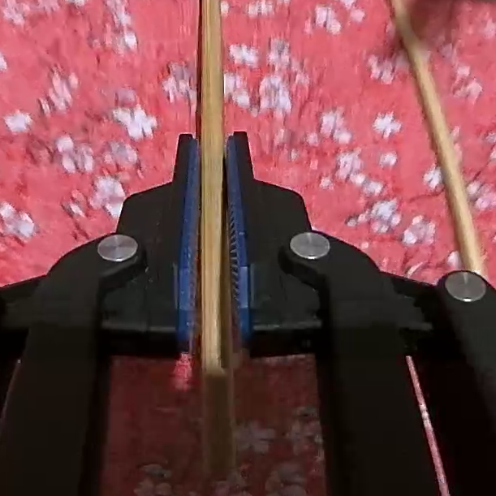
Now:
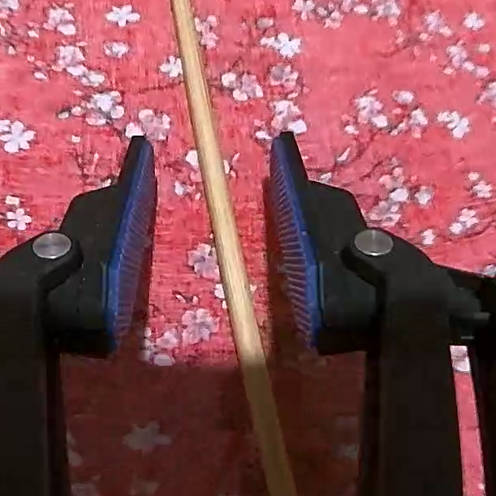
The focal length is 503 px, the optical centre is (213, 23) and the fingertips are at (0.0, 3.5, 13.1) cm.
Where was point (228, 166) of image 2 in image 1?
[482, 265]
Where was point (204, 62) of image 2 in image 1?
[456, 174]
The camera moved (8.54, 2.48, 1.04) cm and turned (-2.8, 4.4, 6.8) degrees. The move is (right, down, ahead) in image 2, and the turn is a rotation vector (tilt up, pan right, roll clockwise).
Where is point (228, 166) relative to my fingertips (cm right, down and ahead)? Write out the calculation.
Same point in image 1: (482, 265)
Lens distortion: too large to triangulate
Depth by eye ≈ 14.1 cm
Right of the camera ≈ 0.4 cm
Down from the camera ≈ 4.2 cm
From the fingertips = (right, down, depth) − fingertips = (0.4, 4.2, 14.1) − (0.0, 3.5, 13.1) = (0.4, 0.7, 1.0) cm
Between the fingers? maybe
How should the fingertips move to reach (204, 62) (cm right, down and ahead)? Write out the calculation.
Same point in image 1: (456, 174)
Lens distortion: too large to triangulate
Depth by eye ≈ 16.3 cm
Right of the camera = (x − centre x) × depth ÷ focal length = (204 − 213) × 16.3 ÷ 503 = -0.3 cm
Down from the camera = (y − centre y) × depth ÷ focal length = (62 − 23) × 16.3 ÷ 503 = 1.3 cm
From the fingertips = (right, down, depth) − fingertips = (-0.3, 1.3, 16.3) − (0.0, 3.5, 13.1) = (-0.3, -2.2, 3.2) cm
Between the fingers? no
